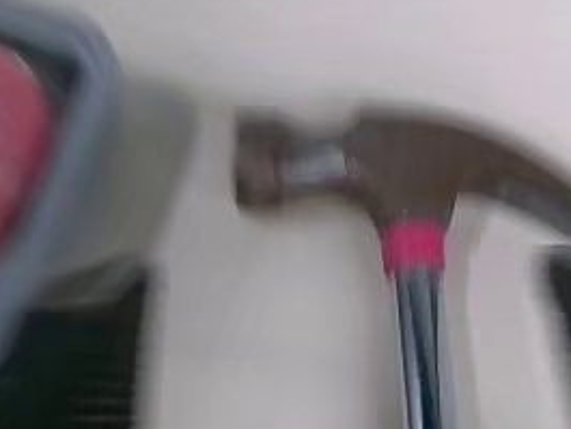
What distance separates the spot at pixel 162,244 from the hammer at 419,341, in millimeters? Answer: about 52 mm
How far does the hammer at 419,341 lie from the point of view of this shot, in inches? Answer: about 6 in
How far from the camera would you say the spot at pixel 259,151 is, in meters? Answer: about 0.17 m
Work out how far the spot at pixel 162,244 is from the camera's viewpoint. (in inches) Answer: about 6 in
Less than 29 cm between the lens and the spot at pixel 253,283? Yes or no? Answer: yes
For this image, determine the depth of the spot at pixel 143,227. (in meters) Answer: about 0.17 m
